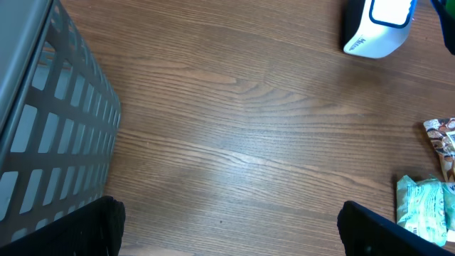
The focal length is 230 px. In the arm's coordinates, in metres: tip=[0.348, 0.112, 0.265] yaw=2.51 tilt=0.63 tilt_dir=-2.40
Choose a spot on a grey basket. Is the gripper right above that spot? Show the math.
Grey basket: at (60, 104)
Going straight down, the gripper lands at: (201, 178)
Error right in the picture ≈ -0.104 m
Error up in the picture ≈ 0.057 m
Picture right, in the arm's axes = (cos(yaw), sin(yaw)) = (cos(2.51), sin(2.51)) = (-0.807, 0.590)
Picture up, in the arm's axes = (-sin(yaw), cos(yaw)) = (-0.590, -0.807)
Move = error right × picture right + error up × picture up = -0.104 × (-0.807, 0.590) + 0.057 × (-0.590, -0.807) = (0.050, -0.107) m
New position = tip + move = (0.348, 0.112) + (0.050, -0.107) = (0.398, 0.005) m
Length of the move = √(0.050² + (-0.107)²) = 0.118 m
Lined up (within 0.02 m)? 0.118 ≥ 0.02, so no
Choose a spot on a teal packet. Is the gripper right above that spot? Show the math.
Teal packet: at (421, 215)
Going straight down, the gripper lands at: (201, 178)
Error right in the picture ≈ 0.362 m
Error up in the picture ≈ -0.059 m
Picture right, in the arm's axes = (cos(yaw), sin(yaw)) = (cos(2.51), sin(2.51)) = (-0.807, 0.590)
Picture up, in the arm's axes = (-sin(yaw), cos(yaw)) = (-0.590, -0.807)
Move = error right × picture right + error up × picture up = 0.362 × (-0.807, 0.590) + (-0.059) × (-0.590, -0.807) = (-0.257, 0.261) m
New position = tip + move = (0.348, 0.112) + (-0.257, 0.261) = (0.091, 0.373) m
Length of the move = √((-0.257)² + 0.261²) = 0.366 m
Lined up (within 0.02 m)? 0.366 ≥ 0.02, so no
